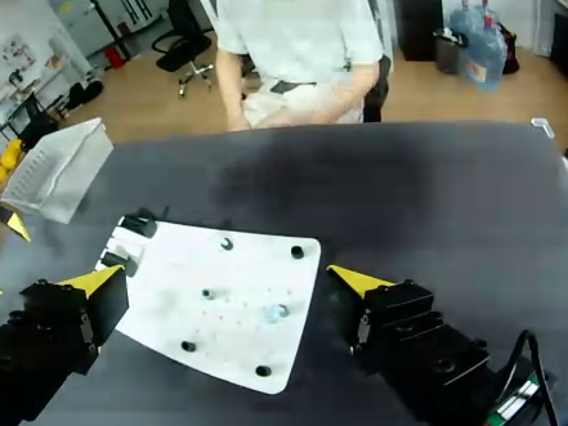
Determine whether the surface at (85, 294) is positioned farther from the camera than the surface at (347, 40). Reply YES or NO.
Answer:
NO
Give the depth of the surface at (0, 175) relative to the camera. Answer in a sentence.
Answer:
The depth is 169.3 cm.
between the surface at (67, 53) and the surface at (317, 231) which is further from camera
Answer in a sentence.
Answer:
The surface at (67, 53) is deeper.
Am I right that the surface at (177, 340) is closer to the camera than the surface at (121, 102), or not? Reply YES or NO.
Answer:
YES
Compute the norm of the vector from the surface at (177, 340) to the surface at (317, 231). Answer in a sentence.
Answer:
They're about 18.9 cm apart.
